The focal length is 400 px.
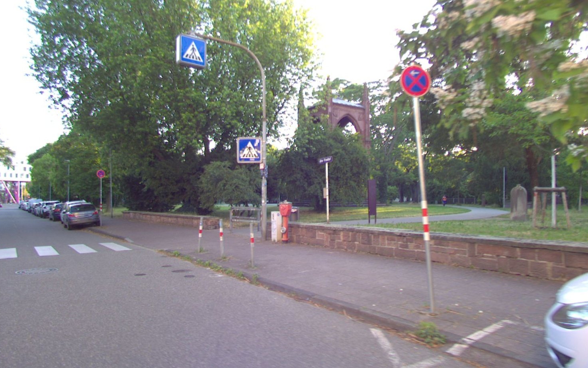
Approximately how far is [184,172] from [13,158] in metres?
25.8

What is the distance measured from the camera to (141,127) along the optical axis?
2492 cm

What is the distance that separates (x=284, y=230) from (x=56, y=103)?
64.4 feet

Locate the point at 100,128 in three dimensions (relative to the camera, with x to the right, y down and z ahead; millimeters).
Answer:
(-12611, -3506, 25965)

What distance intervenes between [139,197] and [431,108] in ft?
80.2

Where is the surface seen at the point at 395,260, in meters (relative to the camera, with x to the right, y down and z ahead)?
(2.24, 1.62, 8.69)

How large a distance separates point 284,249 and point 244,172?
31.7 feet

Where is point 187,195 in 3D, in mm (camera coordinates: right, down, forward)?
(-6411, 716, 24014)

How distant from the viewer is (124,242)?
15.3m

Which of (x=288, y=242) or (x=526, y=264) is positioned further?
(x=288, y=242)

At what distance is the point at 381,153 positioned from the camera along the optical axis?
52652mm

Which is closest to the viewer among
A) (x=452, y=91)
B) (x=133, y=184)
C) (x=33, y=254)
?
(x=452, y=91)

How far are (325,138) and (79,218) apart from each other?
16.2m

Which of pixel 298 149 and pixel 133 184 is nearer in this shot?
pixel 298 149

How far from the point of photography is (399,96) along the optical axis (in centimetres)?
589

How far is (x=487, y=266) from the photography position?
23.9 ft

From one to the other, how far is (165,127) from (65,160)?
3912cm

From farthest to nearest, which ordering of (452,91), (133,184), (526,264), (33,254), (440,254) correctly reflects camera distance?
(133,184)
(33,254)
(440,254)
(526,264)
(452,91)

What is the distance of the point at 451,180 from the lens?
77.9 m

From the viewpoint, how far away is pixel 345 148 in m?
28.4

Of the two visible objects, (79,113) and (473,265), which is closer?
(473,265)

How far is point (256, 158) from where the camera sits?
514 inches

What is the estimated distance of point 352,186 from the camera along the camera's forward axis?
27075 mm
